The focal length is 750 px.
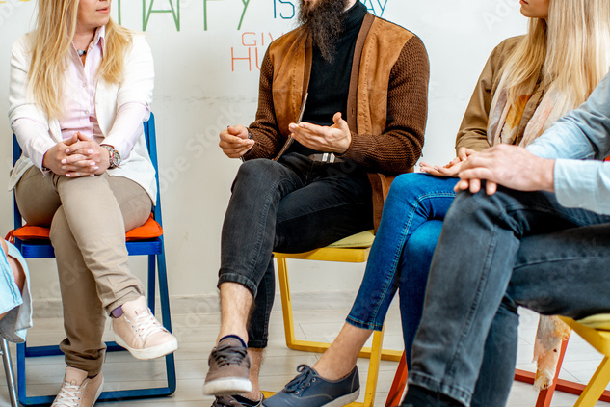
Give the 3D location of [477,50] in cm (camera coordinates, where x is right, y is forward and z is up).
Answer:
(76, 327, 67)

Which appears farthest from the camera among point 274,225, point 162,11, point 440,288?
point 162,11

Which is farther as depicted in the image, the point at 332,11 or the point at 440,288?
the point at 332,11

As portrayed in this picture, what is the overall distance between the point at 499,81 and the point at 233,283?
3.59ft

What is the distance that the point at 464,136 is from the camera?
8.12 feet

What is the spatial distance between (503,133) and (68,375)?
1522 mm

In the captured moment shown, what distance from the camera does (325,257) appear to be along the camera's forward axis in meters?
2.35

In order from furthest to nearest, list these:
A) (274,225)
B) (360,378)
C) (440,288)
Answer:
(360,378)
(274,225)
(440,288)

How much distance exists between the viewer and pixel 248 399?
2154mm

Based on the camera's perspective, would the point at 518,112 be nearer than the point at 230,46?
Yes

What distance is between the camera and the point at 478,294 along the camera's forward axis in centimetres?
150

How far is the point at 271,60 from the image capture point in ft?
8.91

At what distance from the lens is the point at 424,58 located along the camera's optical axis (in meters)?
2.54

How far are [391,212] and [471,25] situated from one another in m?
1.62

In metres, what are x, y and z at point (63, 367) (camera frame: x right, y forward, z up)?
(-0.87, 2.68, -0.59)

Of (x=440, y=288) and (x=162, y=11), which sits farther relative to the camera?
(x=162, y=11)

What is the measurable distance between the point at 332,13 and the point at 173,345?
1265mm

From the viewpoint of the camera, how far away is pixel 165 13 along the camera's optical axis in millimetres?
3036

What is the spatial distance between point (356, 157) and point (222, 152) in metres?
1.00

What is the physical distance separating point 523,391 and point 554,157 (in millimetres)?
1016

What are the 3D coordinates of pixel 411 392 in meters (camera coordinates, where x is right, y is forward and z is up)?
(0.21, 1.50, -0.37)

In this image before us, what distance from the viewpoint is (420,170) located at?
2013mm

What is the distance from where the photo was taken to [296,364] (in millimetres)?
2718
